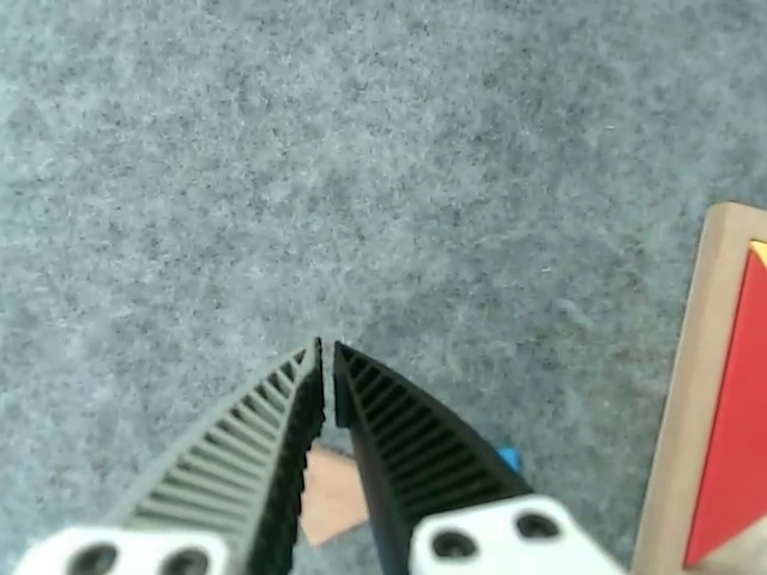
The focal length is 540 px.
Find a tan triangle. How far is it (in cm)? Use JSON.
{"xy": [333, 506], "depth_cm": 15.0}
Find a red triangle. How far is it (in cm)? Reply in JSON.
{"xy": [734, 484], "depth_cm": 16.0}
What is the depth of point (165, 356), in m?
0.16
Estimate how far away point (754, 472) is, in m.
0.16
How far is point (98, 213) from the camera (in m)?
0.16
